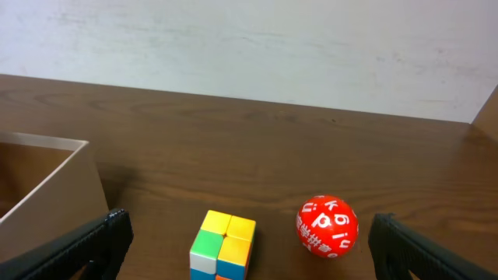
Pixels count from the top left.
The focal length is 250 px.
Turn this picture upside down. Is the red lettered ball at [325, 218] then on the right or left of the colour cube at [222, 247]? Left.
Which direction, right or left, would you tug the red lettered ball at [325, 218] to get it nearer the middle of the image? Left.
